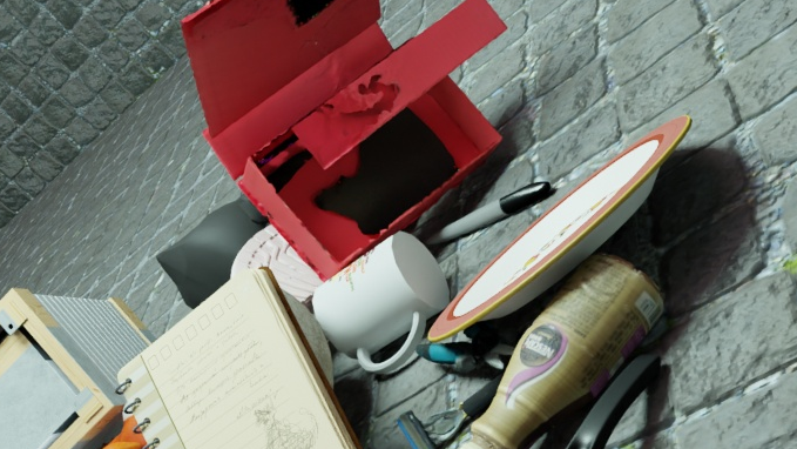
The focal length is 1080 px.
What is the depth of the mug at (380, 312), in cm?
90.4
